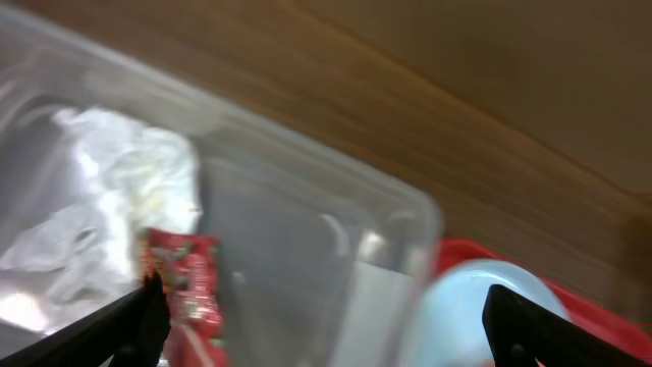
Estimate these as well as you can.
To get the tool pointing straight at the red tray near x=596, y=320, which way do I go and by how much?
286 mm right, 210 mm down
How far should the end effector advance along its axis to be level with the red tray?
Around 178 mm
